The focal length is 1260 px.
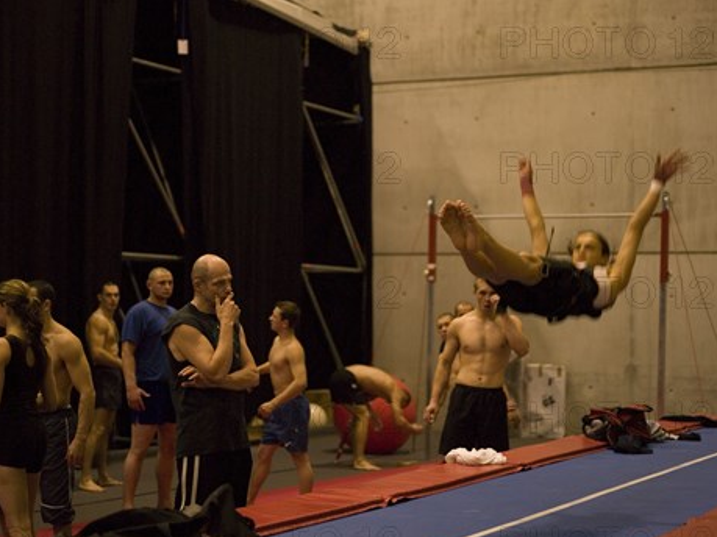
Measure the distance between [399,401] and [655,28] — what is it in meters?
5.20

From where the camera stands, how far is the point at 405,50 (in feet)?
48.2

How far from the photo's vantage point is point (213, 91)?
12.1 meters

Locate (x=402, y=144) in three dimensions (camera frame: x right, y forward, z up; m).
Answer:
(0.52, 14.80, 1.46)

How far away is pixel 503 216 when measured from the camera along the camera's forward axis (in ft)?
46.5

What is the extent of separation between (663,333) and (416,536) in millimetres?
6961

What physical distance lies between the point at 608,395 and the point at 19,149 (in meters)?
7.03

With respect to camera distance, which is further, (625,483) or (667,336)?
(667,336)

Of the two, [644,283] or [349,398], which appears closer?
[349,398]

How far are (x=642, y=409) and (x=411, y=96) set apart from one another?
655 centimetres

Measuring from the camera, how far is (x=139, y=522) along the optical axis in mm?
4441

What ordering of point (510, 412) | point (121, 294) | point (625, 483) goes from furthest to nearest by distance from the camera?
point (121, 294)
point (510, 412)
point (625, 483)

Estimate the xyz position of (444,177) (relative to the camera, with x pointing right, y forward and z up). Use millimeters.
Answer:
(992, 14517, 1056)

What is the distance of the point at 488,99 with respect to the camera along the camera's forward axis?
14.3 metres

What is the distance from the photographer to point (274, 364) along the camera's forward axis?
8011mm

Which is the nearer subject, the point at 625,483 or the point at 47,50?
the point at 625,483

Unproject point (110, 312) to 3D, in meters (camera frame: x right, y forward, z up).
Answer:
(-1.92, 9.71, -0.34)

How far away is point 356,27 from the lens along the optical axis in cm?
1485

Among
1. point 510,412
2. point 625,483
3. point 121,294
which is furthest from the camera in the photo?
point 121,294

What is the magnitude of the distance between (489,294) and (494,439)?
0.95 meters

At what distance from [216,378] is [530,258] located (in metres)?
1.51

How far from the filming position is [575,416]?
1374 cm

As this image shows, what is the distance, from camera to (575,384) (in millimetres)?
13877
